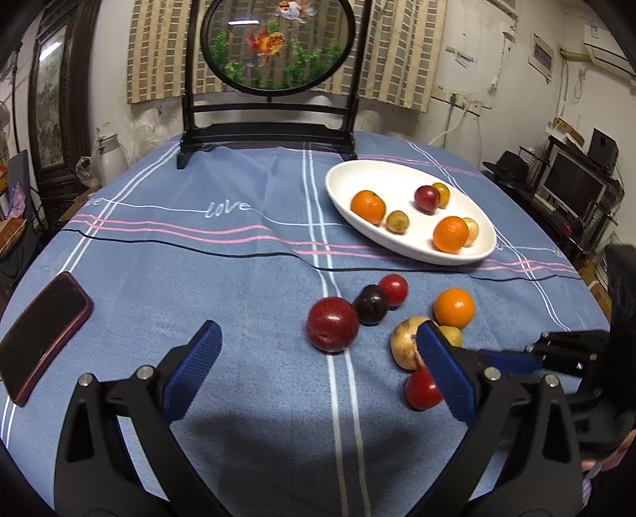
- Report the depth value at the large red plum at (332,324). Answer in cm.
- around 15.5 cm
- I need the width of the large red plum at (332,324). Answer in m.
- around 0.037 m
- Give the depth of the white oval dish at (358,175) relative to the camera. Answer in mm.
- around 376 mm
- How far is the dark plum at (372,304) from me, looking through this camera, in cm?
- around 18.2 cm
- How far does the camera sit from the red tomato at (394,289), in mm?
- around 197 mm
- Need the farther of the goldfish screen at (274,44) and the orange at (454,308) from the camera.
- the goldfish screen
